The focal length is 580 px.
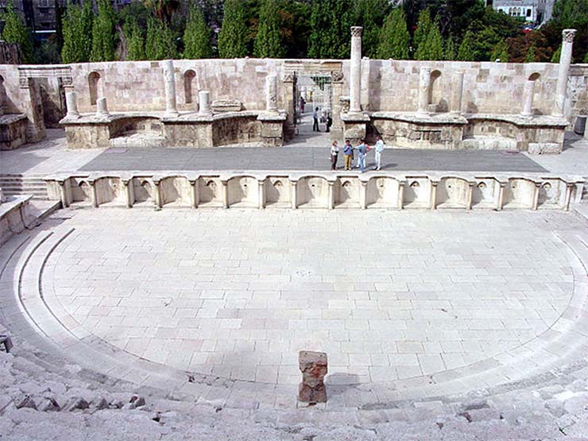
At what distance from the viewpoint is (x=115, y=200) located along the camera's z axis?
15.9 meters

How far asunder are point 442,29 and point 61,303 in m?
50.6

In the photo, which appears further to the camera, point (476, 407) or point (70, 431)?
point (476, 407)

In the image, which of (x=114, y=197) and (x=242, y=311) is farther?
(x=114, y=197)

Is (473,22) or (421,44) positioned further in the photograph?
(473,22)

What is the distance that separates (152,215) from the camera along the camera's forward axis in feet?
49.1

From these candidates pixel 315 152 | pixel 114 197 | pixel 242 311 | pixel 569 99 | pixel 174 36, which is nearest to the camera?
pixel 242 311

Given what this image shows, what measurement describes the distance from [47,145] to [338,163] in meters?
11.9

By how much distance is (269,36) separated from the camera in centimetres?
3991

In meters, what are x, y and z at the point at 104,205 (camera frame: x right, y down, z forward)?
(-5.15, -0.41, 15.66)

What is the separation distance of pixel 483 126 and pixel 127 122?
14.4 m

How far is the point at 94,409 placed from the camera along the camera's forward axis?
19.2ft

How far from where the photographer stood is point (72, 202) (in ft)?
52.1

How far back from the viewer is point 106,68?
24.4 metres

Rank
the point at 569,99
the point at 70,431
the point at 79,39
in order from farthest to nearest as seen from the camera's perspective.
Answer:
the point at 79,39 → the point at 569,99 → the point at 70,431

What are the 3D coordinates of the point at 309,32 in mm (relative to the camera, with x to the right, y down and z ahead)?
(1324, -16093, 49281)

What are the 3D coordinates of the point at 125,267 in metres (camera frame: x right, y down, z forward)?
(-3.44, 0.96, 11.82)

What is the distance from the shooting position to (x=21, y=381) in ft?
21.1

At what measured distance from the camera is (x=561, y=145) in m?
21.3

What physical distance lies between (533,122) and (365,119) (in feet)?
20.1

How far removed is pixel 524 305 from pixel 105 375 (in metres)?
7.08

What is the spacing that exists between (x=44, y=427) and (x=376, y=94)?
20.6 metres

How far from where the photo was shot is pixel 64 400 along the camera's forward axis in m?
5.98
